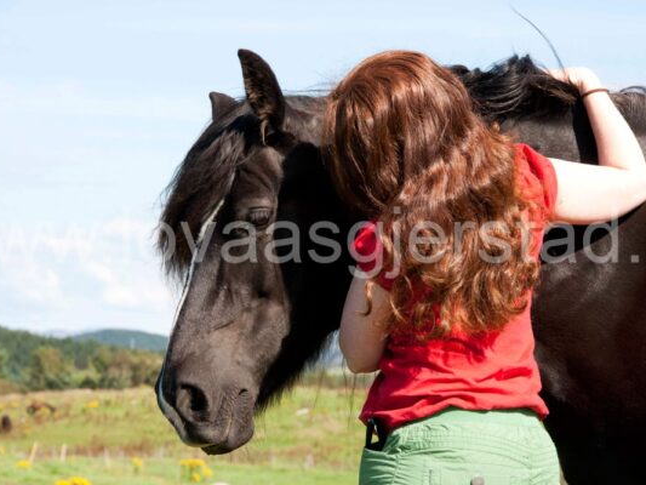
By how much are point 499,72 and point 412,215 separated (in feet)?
4.72

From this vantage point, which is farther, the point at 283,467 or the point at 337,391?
the point at 337,391

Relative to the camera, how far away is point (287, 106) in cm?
350

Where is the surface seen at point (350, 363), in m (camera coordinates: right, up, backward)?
(0.08, -0.34, -2.78)

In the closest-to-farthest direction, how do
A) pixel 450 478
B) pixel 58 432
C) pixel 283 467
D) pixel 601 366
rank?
pixel 450 478, pixel 601 366, pixel 283 467, pixel 58 432

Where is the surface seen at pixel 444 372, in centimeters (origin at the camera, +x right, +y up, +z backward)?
(32, -35, -261)

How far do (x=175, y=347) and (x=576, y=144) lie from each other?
1.65 meters

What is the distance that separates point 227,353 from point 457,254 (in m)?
1.01

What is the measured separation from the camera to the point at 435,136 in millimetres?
2615

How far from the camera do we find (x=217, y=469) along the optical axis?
1539cm

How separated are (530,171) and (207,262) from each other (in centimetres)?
112

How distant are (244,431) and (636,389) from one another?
4.66 ft

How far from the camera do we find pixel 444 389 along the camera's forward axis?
2581 mm

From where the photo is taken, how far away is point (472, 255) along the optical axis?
2552 millimetres

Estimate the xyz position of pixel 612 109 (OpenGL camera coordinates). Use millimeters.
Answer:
(1032, 473, -3472)

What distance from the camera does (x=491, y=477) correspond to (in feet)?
8.21

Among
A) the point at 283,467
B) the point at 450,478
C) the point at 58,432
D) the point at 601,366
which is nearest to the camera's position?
the point at 450,478

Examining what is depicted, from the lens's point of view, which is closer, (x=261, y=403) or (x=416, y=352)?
(x=416, y=352)

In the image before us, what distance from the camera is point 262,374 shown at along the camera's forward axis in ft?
11.0

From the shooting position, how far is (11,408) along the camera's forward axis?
103 feet

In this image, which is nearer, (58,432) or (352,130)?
(352,130)

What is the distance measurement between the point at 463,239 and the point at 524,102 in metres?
1.35

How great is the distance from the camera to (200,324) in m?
3.21
